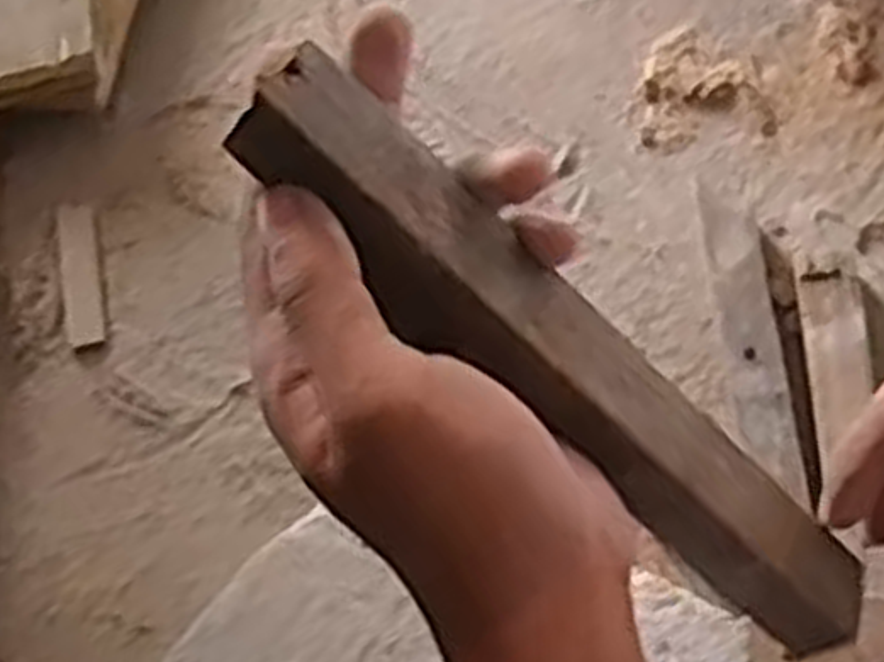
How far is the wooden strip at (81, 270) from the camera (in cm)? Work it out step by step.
Edge pixels: (75, 205), (88, 351)
True size ≈ 8.2 cm
Size in pixels = √((88 - 75)² + (351 - 205)²) = 147 px
Focal length ≈ 1350 px
Depth = focal length × true size / size in pixels = 1350 × 8.2 / 147 = 75.3 cm
